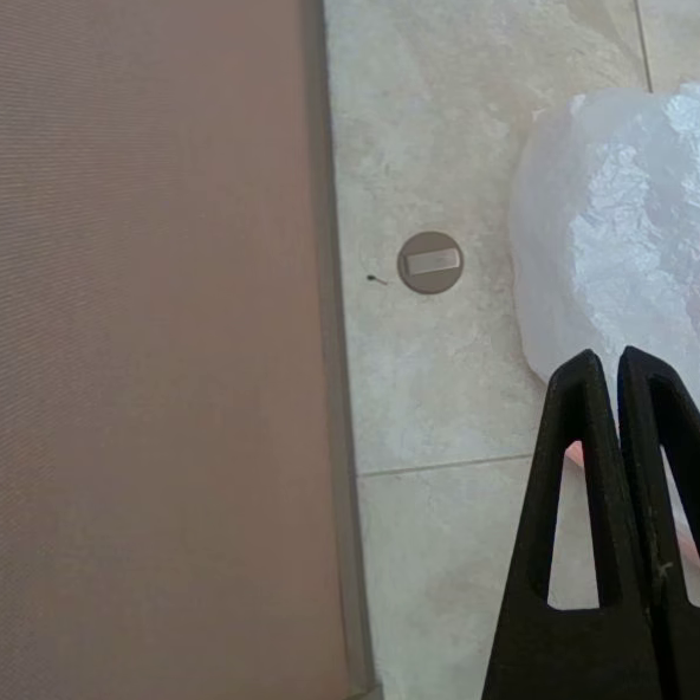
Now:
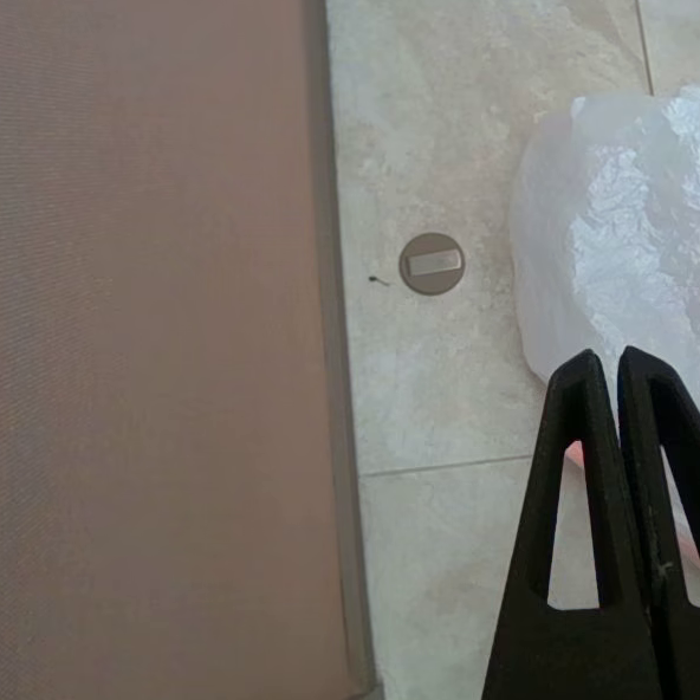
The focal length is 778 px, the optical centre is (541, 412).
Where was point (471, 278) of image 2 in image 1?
[469, 277]
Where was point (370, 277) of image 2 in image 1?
[368, 276]
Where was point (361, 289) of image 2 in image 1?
[359, 288]
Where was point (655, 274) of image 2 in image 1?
[655, 273]
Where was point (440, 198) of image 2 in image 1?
[438, 196]
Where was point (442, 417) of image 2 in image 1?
[441, 417]
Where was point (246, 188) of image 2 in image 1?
[243, 187]
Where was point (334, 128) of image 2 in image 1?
[331, 126]
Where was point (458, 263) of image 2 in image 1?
[456, 261]
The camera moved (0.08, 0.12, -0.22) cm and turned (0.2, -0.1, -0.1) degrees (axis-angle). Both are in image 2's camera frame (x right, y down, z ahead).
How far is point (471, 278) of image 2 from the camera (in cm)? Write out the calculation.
Same point in image 1: (469, 277)
Lens distortion: small
Corrected for the turn = (469, 277) rotated by (-0.2, 0.1, 0.1) degrees = (471, 280)
Shift in y = 280 - 278 = 2 px, too small to triangulate
Estimated depth ≈ 70.0 cm
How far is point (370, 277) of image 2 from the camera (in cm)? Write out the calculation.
Same point in image 1: (368, 276)
Lens distortion: small
Corrected for the turn = (368, 276) rotated by (-0.2, 0.1, 0.1) degrees = (370, 279)
Shift in y = 279 - 277 = 2 px, too small to triangulate
Estimated depth ≈ 69.9 cm
